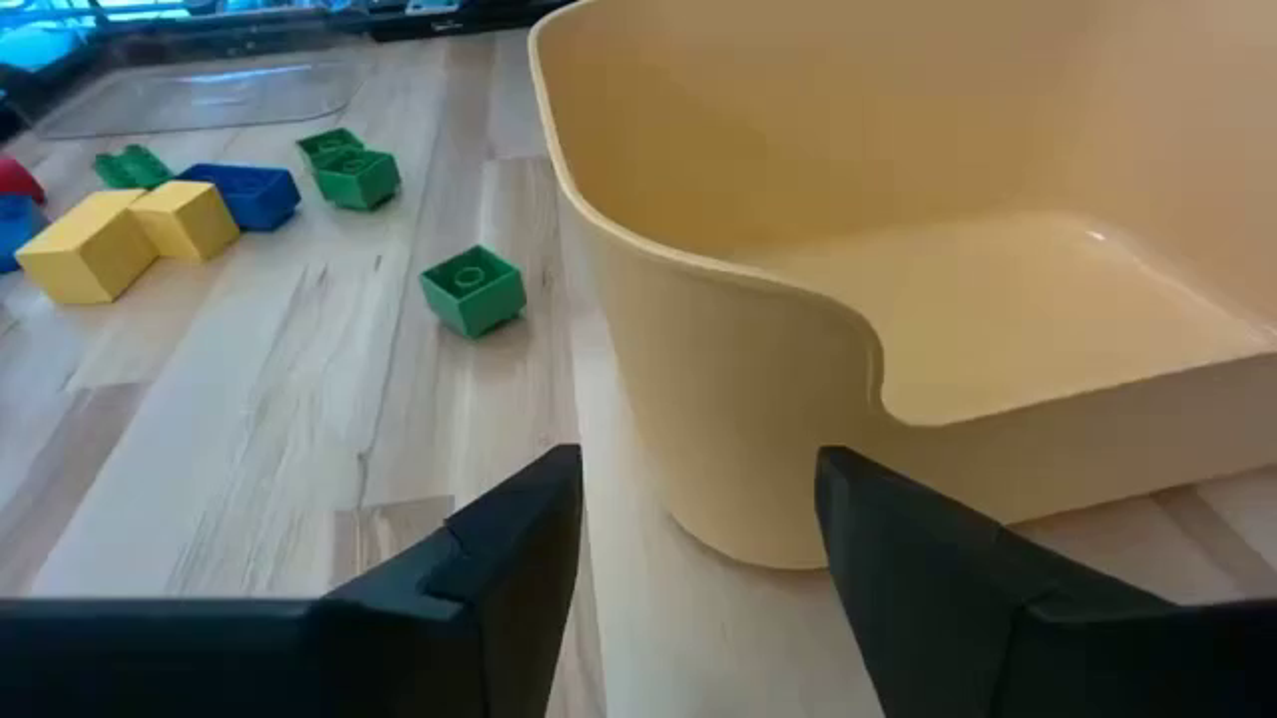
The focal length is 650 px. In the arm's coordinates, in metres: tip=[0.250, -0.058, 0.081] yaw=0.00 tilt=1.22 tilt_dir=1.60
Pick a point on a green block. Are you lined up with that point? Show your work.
Green block: pixel (471, 286)
Going straight down, the gripper lands at: (709, 673)
Error right in the picture ≈ -0.081 m
Error up in the picture ≈ 0.140 m
Picture right, in the arm's axes = (cos(yaw), sin(yaw)) = (cos(0.00), sin(0.00)) = (1.000, 0.000)
Picture up, in the arm's axes = (-sin(yaw), cos(yaw)) = (0.000, 1.000)
Move = error right * picture right + error up * picture up = -0.081 * (1.000, 0.000) + 0.140 * (0.000, 1.000) = (-0.081, 0.140) m
Goal = tip + move = (0.250, -0.058) + (-0.081, 0.140) = (0.169, 0.082) m
Distance to move = sqrt((-0.081)^2 + 0.140^2) = 0.162 m
Lined up (within 0.02 m)? 0.162 >= 0.02, so no
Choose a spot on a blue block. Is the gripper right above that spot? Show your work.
Blue block: pixel (254, 188)
Going straight down, the gripper lands at: (709, 673)
Error right in the picture ≈ -0.211 m
Error up in the picture ≈ 0.233 m
Picture right, in the arm's axes = (cos(yaw), sin(yaw)) = (cos(0.00), sin(0.00)) = (1.000, 0.000)
Picture up, in the arm's axes = (-sin(yaw), cos(yaw)) = (0.000, 1.000)
Move = error right * picture right + error up * picture up = -0.211 * (1.000, 0.000) + 0.233 * (0.000, 1.000) = (-0.211, 0.233) m
Goal = tip + move = (0.250, -0.058) + (-0.211, 0.233) = (0.039, 0.175) m
Distance to move = sqrt((-0.211)^2 + 0.233^2) = 0.314 m
Lined up (within 0.02 m)? 0.314 >= 0.02, so no
